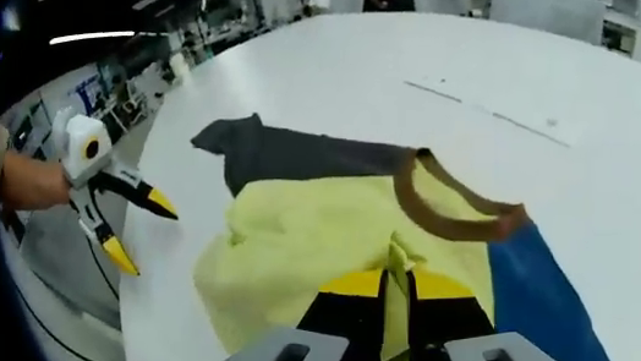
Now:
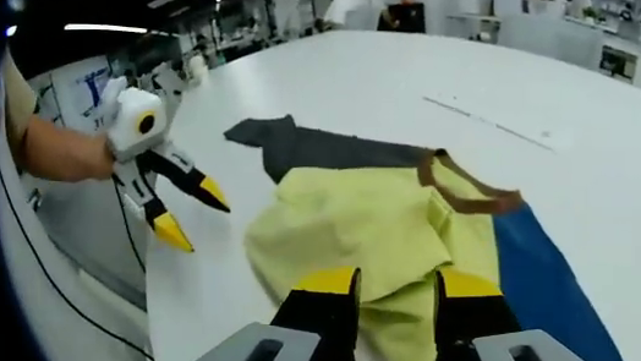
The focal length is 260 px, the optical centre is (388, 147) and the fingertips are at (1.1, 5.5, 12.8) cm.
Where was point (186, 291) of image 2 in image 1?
[147, 317]
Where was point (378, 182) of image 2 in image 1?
[347, 196]
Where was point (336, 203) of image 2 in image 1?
[297, 225]
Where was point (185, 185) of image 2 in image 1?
[136, 199]
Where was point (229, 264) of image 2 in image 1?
[183, 287]
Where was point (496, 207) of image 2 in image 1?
[493, 229]
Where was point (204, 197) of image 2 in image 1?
[155, 208]
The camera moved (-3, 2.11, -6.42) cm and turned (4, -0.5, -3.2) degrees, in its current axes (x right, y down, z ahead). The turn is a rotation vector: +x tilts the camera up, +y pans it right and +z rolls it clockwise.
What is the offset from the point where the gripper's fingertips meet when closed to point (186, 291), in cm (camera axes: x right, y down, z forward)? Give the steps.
In image 1: (147, 317)
Lens distortion: too large to triangulate
Depth by eye ≈ 18.0 cm
Right of the camera ≈ -21.4 cm
Down from the camera ≈ 15.3 cm
From the fingertips = (right, down, depth) - fingertips = (-21.4, 15.3, 18.0) - (1.1, 5.5, 12.8) = (-22.5, 9.8, 5.2) cm
Between the fingers? no
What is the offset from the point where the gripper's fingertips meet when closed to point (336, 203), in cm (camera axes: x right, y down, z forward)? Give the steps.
In image 1: (297, 225)
Lens distortion: too large to triangulate
Depth by eye ≈ 25.4 cm
Right of the camera ≈ -5.2 cm
Down from the camera ≈ 5.6 cm
From the fingertips = (right, down, depth) - fingertips = (-5.2, 5.6, 25.4) - (1.1, 5.5, 12.8) = (-6.3, 0.1, 12.6) cm
Between the fingers? no
